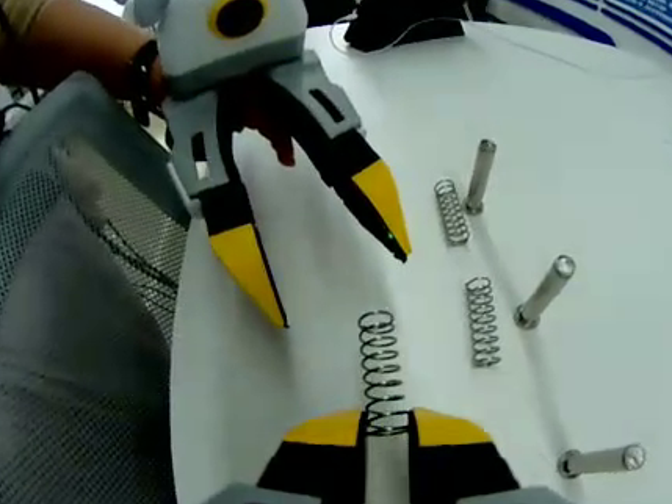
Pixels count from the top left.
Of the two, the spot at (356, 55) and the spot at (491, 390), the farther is the spot at (356, 55).
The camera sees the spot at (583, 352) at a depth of 0.150 m.
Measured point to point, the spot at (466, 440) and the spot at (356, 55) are 0.506 m apart.
